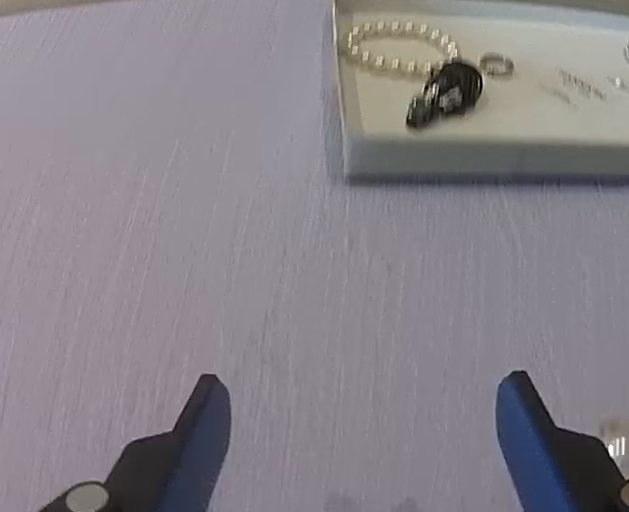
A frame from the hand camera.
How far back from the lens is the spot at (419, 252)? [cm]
23.6 cm

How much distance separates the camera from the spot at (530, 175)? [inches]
10.2 in

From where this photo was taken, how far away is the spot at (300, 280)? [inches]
9.0 in

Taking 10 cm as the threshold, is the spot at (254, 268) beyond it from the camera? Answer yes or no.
yes

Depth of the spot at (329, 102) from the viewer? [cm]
30.7 cm

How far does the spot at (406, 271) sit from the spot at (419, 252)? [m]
0.012 m

